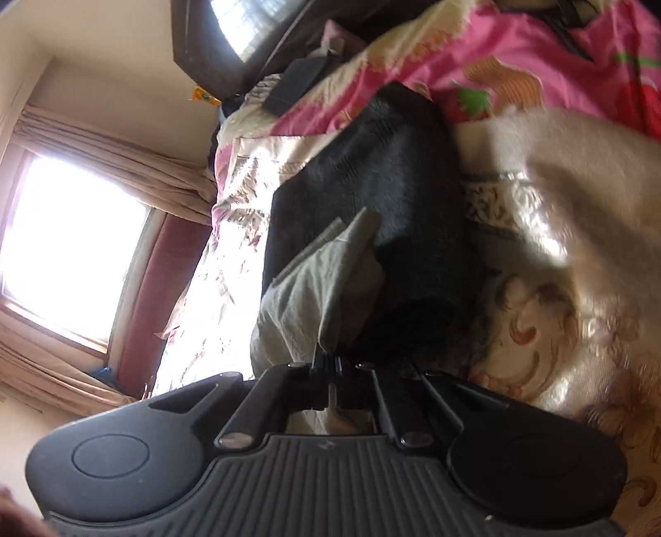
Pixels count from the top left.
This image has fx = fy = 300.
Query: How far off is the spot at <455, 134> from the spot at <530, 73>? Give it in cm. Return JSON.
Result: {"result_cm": 8.8}
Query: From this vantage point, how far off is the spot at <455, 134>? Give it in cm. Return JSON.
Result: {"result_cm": 19.9}
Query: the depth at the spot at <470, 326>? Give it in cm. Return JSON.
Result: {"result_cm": 13.7}
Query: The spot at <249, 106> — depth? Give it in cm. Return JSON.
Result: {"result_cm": 76.6}
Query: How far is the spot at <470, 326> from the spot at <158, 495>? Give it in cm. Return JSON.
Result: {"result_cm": 14.2}
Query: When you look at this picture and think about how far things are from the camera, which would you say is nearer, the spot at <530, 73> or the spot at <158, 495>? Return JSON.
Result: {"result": "spot at <158, 495>"}
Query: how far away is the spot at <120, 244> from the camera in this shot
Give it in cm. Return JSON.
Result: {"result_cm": 218.6}
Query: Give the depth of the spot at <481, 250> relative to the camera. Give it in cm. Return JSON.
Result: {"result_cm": 15.2}
